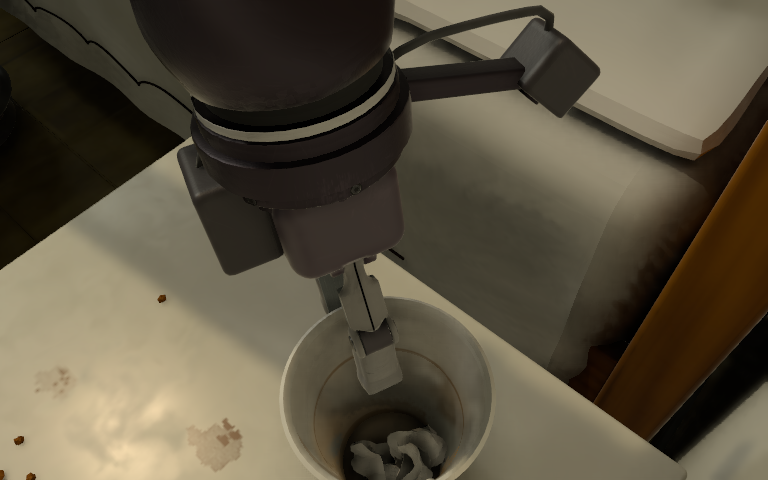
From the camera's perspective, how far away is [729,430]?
0.425 m

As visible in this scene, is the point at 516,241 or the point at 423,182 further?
the point at 423,182

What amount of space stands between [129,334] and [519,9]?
11.72 inches

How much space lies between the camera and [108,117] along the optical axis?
3.903 ft

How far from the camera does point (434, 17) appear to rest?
48.4cm

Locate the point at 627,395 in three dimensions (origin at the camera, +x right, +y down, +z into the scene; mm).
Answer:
(201, 128, 527)

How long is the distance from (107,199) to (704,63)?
1.392ft

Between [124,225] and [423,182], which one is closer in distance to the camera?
[124,225]

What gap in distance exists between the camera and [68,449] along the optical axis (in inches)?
13.66

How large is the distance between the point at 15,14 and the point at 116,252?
3.058 feet

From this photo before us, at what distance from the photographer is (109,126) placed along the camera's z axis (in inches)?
46.28

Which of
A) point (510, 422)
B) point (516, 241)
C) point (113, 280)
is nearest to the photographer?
point (510, 422)

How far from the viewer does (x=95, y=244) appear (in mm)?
428

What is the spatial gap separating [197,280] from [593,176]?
271 mm

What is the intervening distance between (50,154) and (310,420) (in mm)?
1051

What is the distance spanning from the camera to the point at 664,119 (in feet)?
1.341

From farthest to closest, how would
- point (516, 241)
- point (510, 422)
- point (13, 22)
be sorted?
point (13, 22) > point (516, 241) > point (510, 422)

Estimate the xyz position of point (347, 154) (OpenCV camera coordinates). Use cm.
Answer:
(-1.0, -2.4, 17.8)

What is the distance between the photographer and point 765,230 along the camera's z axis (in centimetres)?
33.5

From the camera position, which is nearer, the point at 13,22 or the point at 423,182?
the point at 423,182

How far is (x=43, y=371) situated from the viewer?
374mm

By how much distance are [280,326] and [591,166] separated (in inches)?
9.14

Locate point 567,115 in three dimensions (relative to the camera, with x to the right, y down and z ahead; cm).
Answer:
(13.0, -8.8, 45.2)
